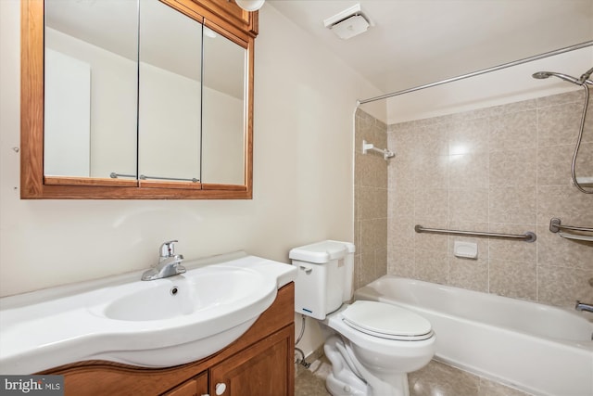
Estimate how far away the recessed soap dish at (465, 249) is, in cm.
225.6
